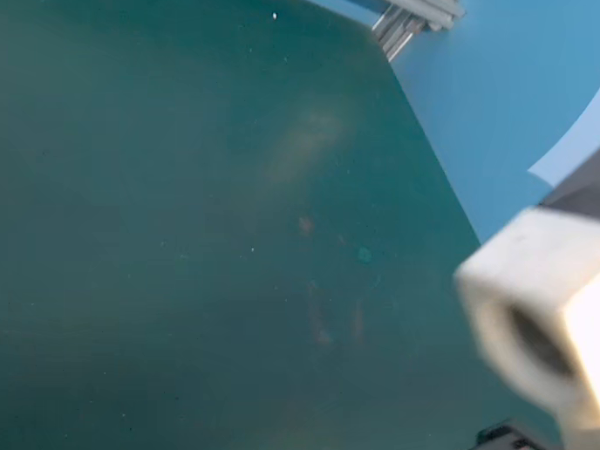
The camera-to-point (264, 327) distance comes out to 42.9 cm.
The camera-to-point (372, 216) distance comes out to 59.6 cm.
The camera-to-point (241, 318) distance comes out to 42.1 cm.
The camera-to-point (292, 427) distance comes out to 39.1 cm.
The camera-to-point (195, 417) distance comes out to 35.4 cm.
